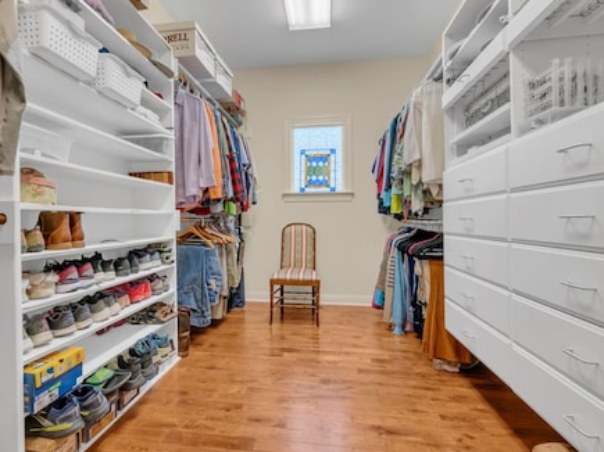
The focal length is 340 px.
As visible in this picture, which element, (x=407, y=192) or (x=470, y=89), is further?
(x=407, y=192)

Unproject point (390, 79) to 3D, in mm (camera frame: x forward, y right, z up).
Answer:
(3636, 918, 1565)

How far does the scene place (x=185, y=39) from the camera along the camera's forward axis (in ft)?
7.11

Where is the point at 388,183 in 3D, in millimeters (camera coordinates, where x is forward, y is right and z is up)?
(2979, 719, 373)

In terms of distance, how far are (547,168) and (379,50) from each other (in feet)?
9.23

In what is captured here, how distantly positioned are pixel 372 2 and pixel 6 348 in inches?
121

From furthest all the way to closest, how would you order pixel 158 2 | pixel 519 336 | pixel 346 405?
pixel 158 2
pixel 346 405
pixel 519 336

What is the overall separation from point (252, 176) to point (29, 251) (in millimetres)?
2217

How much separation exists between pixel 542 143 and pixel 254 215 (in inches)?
118

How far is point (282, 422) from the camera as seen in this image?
4.94 feet

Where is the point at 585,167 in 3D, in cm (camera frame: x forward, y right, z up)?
(96, 74, 16)

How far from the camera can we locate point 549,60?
1.42 metres

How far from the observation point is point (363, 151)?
371 cm

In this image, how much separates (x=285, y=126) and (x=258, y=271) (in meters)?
1.65

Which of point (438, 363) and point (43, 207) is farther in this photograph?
point (438, 363)

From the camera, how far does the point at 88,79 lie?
129cm

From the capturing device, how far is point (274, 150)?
3.78 metres

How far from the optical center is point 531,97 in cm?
142

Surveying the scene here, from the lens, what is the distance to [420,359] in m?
2.24

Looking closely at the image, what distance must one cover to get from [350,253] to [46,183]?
299 cm

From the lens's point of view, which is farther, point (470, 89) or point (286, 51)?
point (286, 51)

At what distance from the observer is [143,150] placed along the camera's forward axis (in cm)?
176

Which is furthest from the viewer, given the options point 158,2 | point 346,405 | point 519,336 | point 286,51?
point 286,51
